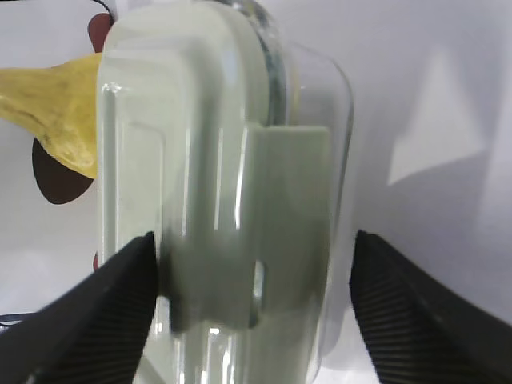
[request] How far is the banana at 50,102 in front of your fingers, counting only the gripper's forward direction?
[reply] 12.0 centimetres
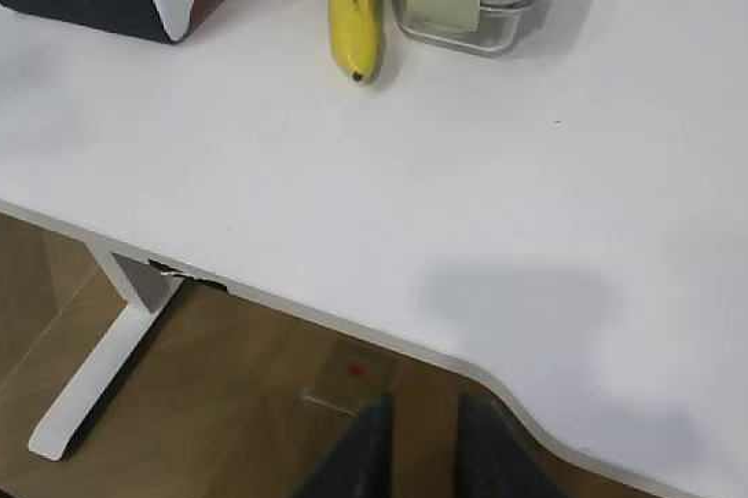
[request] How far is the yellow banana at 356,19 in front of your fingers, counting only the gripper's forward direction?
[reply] 35.4 centimetres
